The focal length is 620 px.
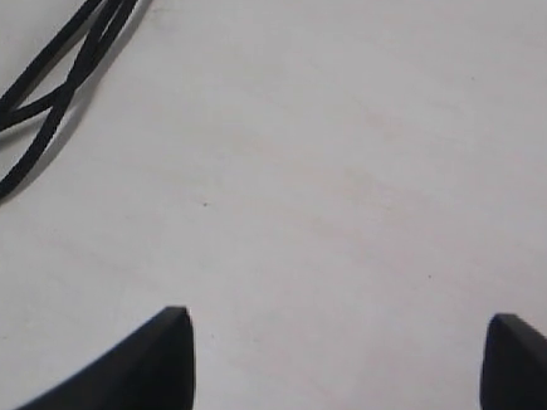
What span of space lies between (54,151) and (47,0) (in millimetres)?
106

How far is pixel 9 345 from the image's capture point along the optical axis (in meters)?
0.276

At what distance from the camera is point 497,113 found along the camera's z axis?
348mm

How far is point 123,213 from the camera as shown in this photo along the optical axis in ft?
1.013

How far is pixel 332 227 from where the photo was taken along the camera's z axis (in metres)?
0.309

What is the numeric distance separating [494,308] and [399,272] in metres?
0.048

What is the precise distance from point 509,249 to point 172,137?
0.601 feet

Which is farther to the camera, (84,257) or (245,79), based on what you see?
(245,79)

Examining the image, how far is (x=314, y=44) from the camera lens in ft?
1.208

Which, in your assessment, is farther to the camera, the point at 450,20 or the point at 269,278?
the point at 450,20

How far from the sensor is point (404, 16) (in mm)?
383

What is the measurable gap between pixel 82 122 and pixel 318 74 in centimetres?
13.1

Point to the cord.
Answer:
(47,62)

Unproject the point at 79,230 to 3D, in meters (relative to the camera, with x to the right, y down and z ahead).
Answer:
(-0.091, 0.012, 0.303)

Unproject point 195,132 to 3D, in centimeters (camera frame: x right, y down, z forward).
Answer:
(-4.1, -3.8, 33.3)

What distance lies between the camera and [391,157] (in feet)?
1.086

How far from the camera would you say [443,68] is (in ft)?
1.192

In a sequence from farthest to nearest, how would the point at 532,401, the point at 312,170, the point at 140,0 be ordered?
the point at 140,0, the point at 312,170, the point at 532,401
